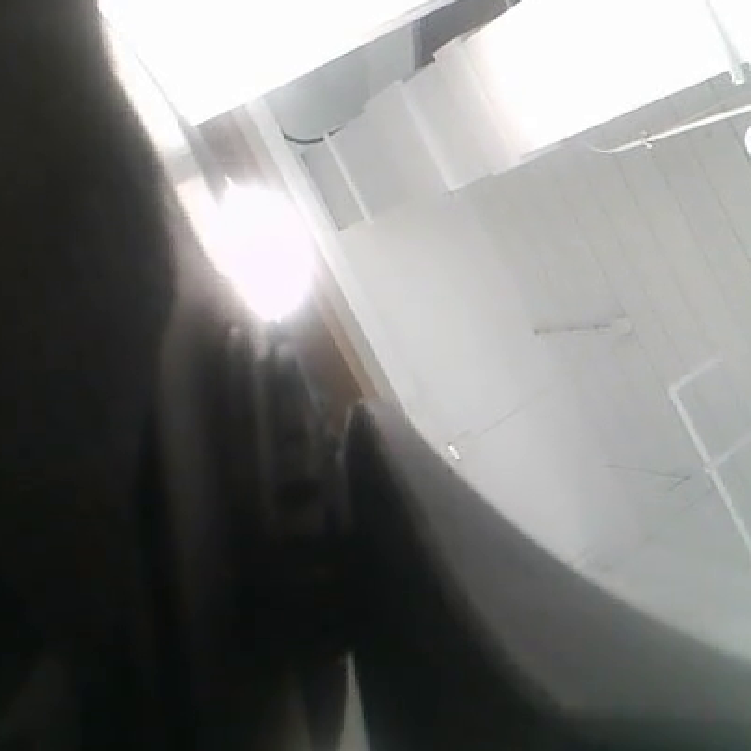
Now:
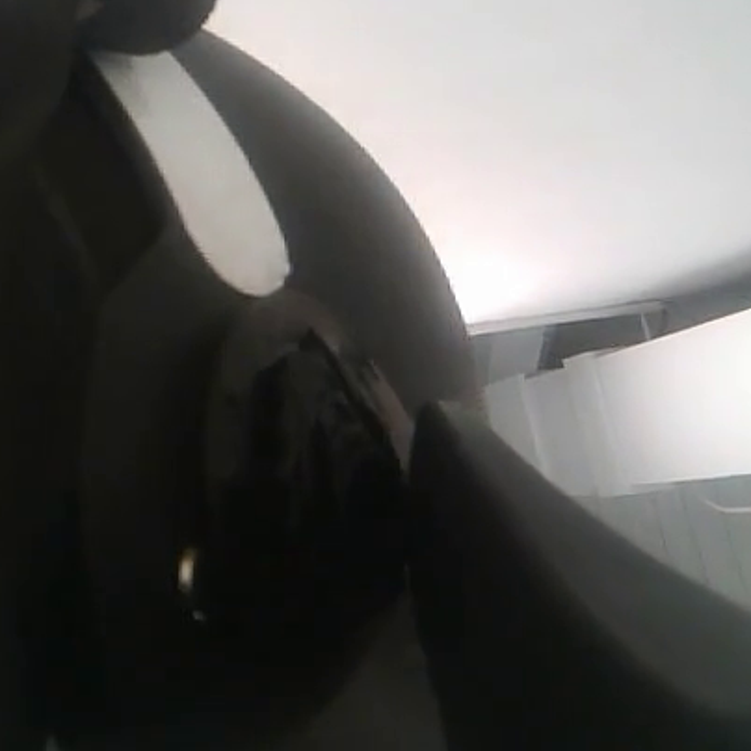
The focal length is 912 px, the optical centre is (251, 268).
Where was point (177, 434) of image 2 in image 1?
moved
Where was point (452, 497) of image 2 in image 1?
on the gripper
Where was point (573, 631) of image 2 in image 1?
on the gripper
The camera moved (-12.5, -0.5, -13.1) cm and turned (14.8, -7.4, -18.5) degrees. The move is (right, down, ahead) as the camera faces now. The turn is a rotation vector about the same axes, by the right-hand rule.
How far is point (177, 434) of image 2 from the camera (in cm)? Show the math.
In image 1: it moved, so can't triangulate
Estimated depth ≈ 10.0 cm
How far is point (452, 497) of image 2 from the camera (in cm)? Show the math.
In image 1: it moves with the camera, so can't triangulate
Estimated depth ≈ 9.1 cm
